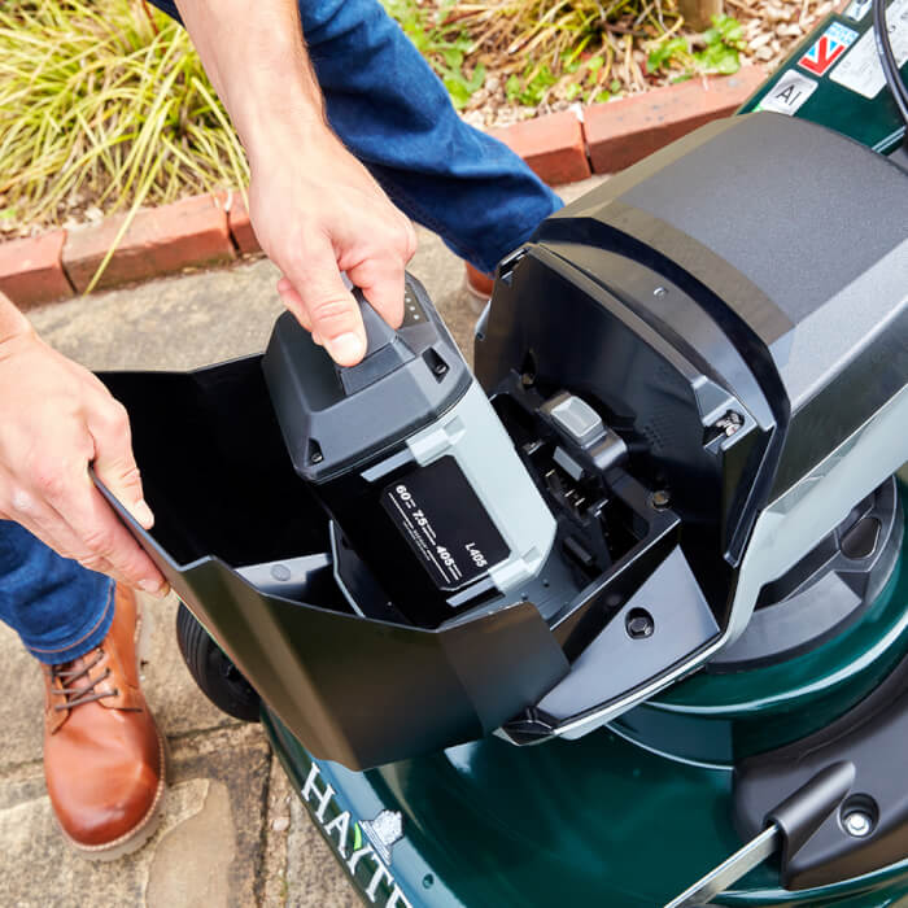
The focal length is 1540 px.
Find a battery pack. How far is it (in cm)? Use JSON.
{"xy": [410, 468], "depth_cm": 80.8}
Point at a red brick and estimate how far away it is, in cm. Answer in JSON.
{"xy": [662, 117], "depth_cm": 170.4}
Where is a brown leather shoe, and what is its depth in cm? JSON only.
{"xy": [104, 743], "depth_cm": 127.4}
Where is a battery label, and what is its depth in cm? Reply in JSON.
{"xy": [445, 523], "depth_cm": 83.0}
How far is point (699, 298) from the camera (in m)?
0.849
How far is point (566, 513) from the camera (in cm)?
90.6
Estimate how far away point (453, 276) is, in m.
1.689
